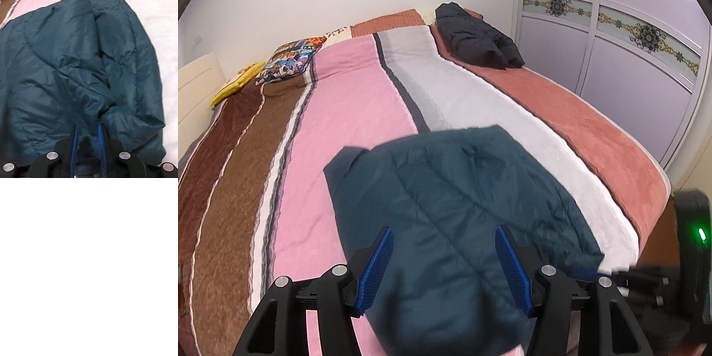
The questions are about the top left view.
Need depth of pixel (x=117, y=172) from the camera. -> Roughly 6.4 centimetres.
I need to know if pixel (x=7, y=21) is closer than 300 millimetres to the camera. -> no
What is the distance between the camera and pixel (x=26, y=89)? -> Somewhere near 13.9 centimetres.
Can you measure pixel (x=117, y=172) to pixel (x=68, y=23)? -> It comes to 15.0 centimetres.
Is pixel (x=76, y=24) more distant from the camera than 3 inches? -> yes
